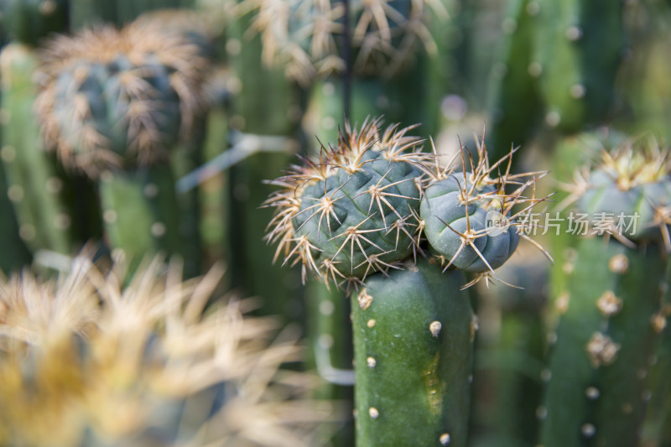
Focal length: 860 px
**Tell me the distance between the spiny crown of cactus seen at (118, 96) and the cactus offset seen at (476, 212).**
18.9 centimetres

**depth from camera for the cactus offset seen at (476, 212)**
25.9 centimetres

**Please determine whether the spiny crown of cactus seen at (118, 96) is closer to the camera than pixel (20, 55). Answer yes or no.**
yes

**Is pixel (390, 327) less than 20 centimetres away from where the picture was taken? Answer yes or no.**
no

